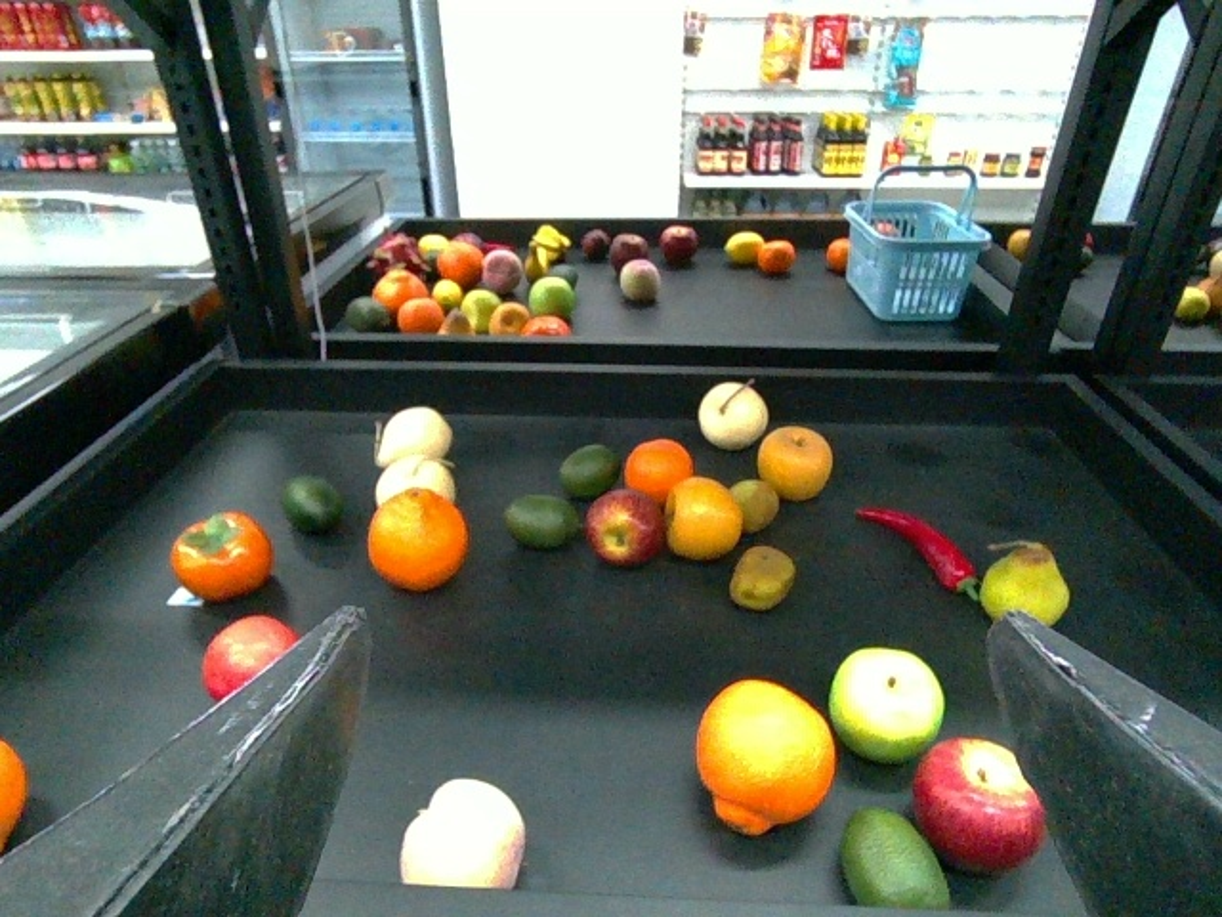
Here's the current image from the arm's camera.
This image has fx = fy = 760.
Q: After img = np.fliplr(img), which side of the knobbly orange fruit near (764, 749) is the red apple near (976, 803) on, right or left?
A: left
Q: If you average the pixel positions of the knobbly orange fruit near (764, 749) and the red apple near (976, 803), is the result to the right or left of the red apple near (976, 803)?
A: left
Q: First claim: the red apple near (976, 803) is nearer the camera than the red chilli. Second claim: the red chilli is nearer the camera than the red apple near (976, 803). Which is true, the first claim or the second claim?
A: the first claim
